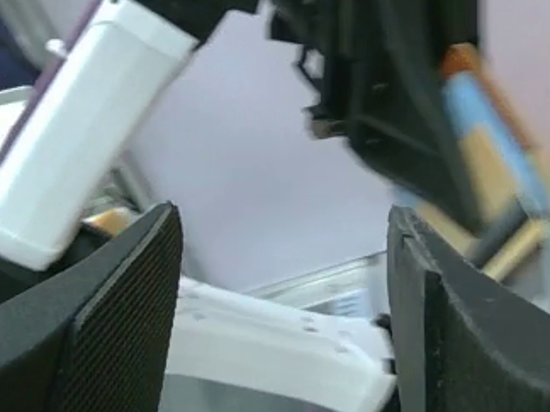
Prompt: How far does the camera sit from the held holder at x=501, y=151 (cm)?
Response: About 28.4 cm.

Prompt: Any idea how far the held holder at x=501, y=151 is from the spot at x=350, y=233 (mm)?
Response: About 605 mm.

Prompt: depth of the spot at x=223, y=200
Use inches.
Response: About 34.2 in.

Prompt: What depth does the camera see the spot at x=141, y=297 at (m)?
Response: About 0.118 m.

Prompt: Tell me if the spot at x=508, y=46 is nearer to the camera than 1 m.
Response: Yes.

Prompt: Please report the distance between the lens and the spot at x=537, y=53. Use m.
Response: About 0.739 m.

